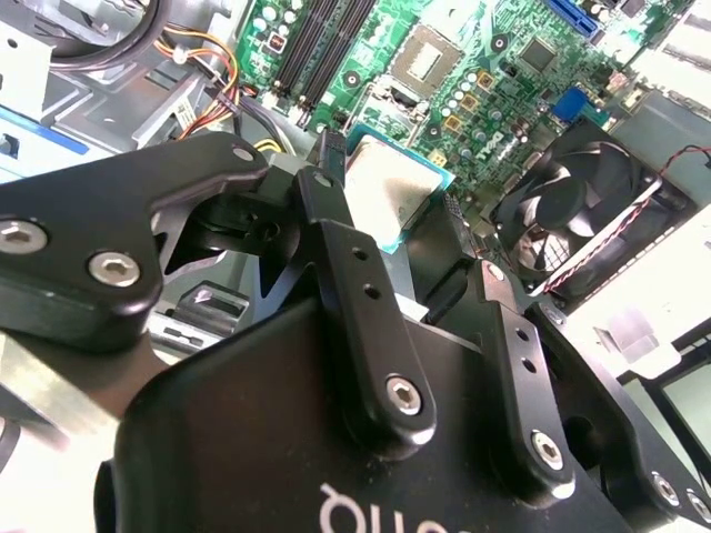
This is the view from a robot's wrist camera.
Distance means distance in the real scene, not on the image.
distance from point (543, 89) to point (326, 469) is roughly 34 cm
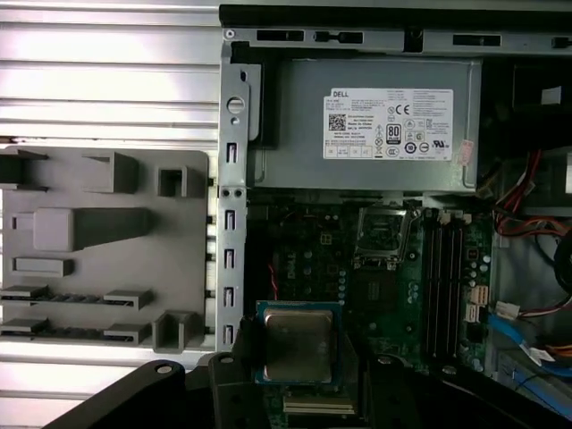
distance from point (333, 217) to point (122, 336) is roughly 24 cm
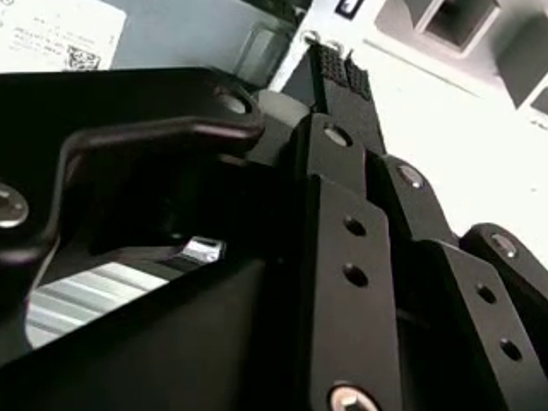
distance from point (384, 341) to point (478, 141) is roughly 35 cm
